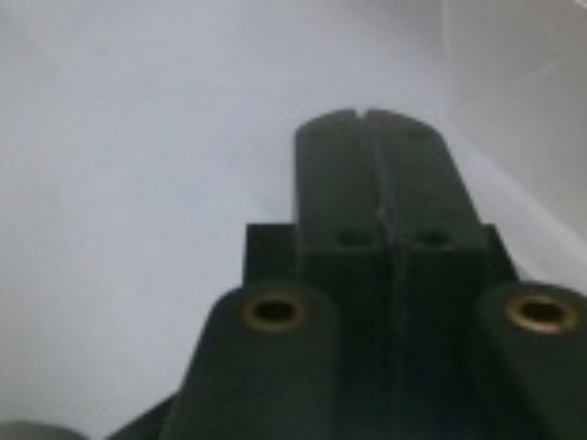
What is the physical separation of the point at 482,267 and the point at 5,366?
14.2 cm

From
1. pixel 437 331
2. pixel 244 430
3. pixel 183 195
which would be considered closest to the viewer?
pixel 244 430

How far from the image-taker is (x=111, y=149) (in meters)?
0.232

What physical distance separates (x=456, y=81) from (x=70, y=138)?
4.37 inches

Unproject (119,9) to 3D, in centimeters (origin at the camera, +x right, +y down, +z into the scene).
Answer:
(-6.0, -7.2, 27.7)

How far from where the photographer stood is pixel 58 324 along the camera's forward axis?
0.641ft

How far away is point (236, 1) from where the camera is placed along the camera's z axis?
27.4 centimetres

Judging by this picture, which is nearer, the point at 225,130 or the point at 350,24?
the point at 225,130

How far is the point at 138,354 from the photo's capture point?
0.188 m

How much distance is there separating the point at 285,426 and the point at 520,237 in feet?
0.491

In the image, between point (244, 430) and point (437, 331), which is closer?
point (244, 430)

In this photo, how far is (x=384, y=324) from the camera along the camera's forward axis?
0.265 ft

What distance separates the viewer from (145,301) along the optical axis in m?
0.197

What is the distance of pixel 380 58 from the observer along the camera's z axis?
0.806 ft

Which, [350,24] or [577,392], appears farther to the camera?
[350,24]

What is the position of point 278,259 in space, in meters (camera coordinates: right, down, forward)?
(-0.002, 0.004, 0.090)

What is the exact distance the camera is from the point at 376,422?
3.16 inches

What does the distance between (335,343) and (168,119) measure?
0.178m

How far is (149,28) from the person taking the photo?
0.269 metres

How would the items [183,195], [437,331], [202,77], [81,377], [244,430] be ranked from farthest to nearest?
1. [202,77]
2. [183,195]
3. [81,377]
4. [437,331]
5. [244,430]

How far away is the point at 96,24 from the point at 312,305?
0.223 meters

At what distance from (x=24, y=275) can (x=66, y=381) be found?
0.112ft

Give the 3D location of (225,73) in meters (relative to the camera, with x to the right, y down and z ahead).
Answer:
(-0.021, -0.045, 0.249)
